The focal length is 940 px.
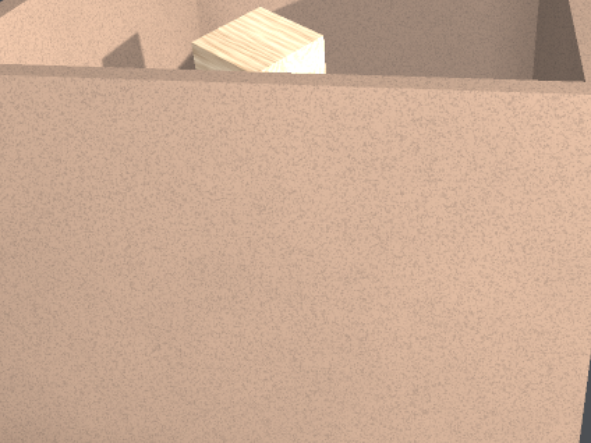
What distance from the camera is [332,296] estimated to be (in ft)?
1.351

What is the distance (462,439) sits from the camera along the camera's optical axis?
1.437 ft

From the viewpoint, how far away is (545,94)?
348 millimetres

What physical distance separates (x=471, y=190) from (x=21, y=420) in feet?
0.875

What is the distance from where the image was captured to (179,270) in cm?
42.1

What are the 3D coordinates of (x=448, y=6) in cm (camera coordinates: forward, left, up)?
(72.7, -12.0, 16.9)

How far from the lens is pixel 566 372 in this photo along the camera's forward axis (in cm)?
40.8

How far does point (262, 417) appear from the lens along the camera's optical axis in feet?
1.493

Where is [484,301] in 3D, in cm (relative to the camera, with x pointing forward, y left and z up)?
(39.8, -8.1, -3.4)

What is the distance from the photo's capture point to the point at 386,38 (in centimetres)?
75.0

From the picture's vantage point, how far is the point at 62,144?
400mm

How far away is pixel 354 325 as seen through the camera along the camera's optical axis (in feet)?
1.369

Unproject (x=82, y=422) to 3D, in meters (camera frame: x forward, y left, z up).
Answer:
(0.480, 0.108, -0.102)
